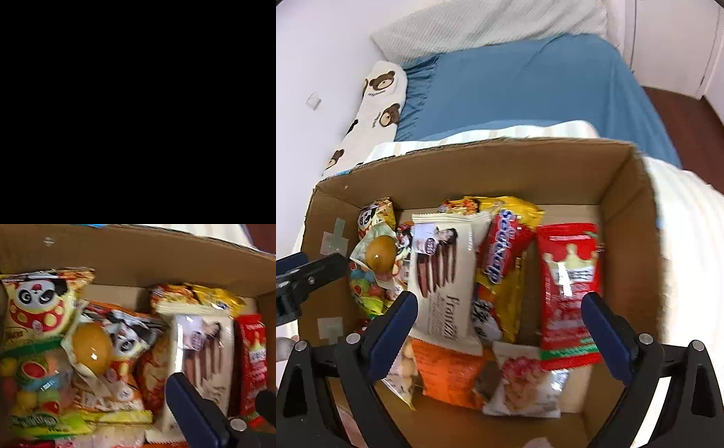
Seen from the camera, the yellow-brown round at [92, 349] lies at a depth of 18 centimeters.
Of the white Franzzi cookie pack at [202, 349] and the brown cardboard box at [112, 247], the one in front from the camera's view is the brown cardboard box.
Along the camera's viewing axis, the panda bags at [41, 306] is 18 centimeters out.
The panda bags at [41, 306] lies at a distance from the brown cardboard box at [112, 247] of about 7 centimeters.
Looking at the point at [74, 438] and the point at [180, 406], the one further back is the point at [74, 438].
